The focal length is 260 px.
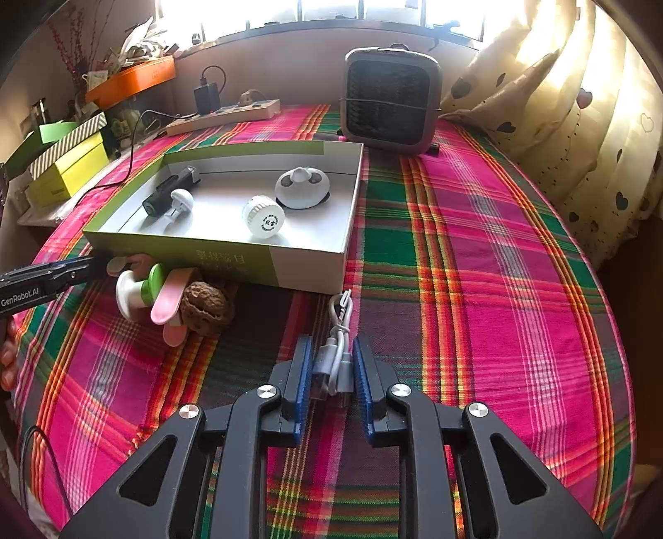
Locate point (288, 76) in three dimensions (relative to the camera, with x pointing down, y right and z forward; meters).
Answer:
(-0.475, -0.097, 0.457)

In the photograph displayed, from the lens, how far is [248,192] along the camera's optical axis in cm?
22.0

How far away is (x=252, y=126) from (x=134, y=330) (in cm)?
38.0

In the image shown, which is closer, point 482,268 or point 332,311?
point 332,311

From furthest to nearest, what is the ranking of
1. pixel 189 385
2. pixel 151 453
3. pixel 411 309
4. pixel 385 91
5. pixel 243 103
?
1. pixel 243 103
2. pixel 385 91
3. pixel 411 309
4. pixel 189 385
5. pixel 151 453

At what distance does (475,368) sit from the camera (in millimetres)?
118

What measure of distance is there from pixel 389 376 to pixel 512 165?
0.41m

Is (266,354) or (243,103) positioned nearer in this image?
(266,354)

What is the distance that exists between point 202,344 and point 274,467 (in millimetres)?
78

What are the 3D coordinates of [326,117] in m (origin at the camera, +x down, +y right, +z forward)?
(-0.290, -0.005, 0.395)

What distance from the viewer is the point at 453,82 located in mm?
370

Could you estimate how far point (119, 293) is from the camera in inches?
4.52

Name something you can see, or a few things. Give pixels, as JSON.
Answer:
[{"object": "coiled white USB cable", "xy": [338, 344]}]

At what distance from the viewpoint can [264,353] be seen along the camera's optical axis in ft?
0.42

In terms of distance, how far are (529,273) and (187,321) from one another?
24.1 centimetres

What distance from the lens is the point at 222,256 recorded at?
0.14m

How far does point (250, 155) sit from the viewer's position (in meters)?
0.23

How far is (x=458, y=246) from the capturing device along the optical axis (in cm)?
17.7
